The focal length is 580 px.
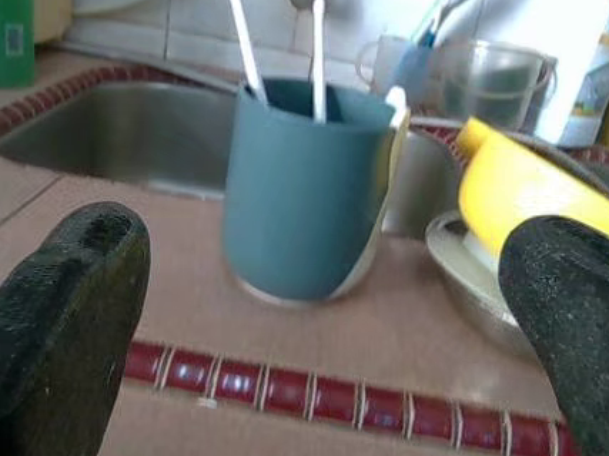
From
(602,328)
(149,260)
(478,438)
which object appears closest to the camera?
(602,328)

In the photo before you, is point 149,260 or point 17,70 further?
point 17,70

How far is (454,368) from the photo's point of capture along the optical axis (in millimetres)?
262

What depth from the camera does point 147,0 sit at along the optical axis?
27.58 inches

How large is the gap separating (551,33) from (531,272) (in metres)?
0.646

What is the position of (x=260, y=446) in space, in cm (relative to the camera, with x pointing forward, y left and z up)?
(23.7, 1.8, -8.9)

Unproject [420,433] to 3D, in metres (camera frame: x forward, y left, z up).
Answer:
(0.232, -0.046, -0.081)

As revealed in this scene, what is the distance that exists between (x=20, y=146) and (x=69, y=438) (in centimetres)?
44.7

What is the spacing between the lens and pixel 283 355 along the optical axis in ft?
0.820

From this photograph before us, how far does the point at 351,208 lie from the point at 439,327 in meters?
0.088

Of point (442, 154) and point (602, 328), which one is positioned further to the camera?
point (442, 154)

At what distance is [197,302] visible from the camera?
27.0 cm

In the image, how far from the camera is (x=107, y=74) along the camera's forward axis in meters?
0.627

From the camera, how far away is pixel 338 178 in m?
0.232

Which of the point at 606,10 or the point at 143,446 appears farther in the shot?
the point at 606,10

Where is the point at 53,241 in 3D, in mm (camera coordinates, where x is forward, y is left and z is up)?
(81, 36, -2)

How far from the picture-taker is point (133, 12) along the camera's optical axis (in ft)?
2.320

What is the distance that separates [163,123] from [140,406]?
1.606 ft

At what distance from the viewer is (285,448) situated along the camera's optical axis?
0.237 meters

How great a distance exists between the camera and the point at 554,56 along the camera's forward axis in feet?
2.109

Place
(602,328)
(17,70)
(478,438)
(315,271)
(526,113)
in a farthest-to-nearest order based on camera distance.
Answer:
1. (526,113)
2. (17,70)
3. (315,271)
4. (478,438)
5. (602,328)

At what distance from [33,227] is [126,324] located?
24.5 cm

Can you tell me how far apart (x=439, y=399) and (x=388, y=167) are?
0.100 meters
